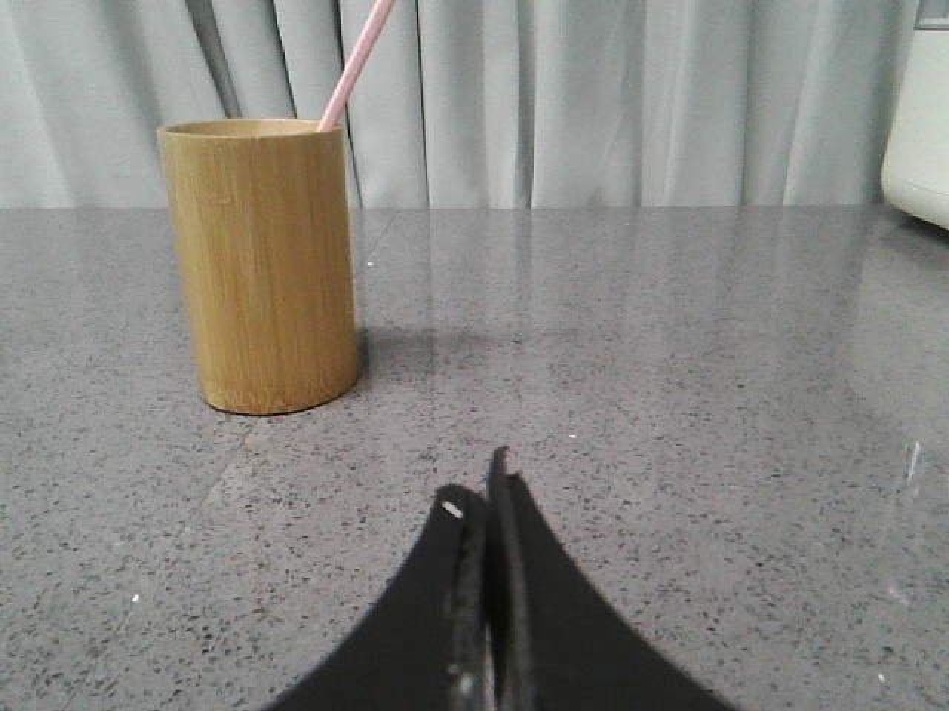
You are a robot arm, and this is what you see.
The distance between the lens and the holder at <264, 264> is 32.2 cm.
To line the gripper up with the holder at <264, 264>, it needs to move 9.5 cm to the left.
